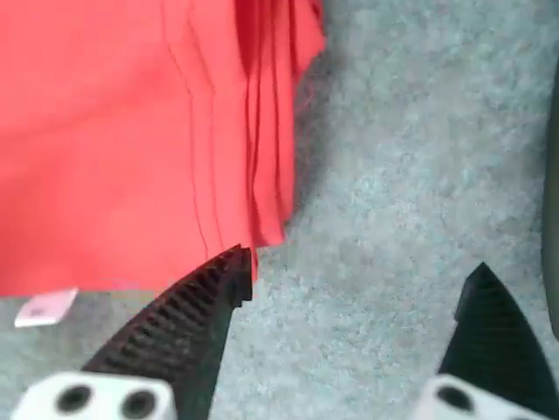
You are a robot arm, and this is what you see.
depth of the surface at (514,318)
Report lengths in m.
0.097
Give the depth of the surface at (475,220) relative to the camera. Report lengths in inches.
6.1
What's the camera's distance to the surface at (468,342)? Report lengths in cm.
9.0
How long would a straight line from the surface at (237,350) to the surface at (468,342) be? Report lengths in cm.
13.4
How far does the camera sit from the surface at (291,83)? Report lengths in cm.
13.0
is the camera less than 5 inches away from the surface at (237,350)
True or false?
False
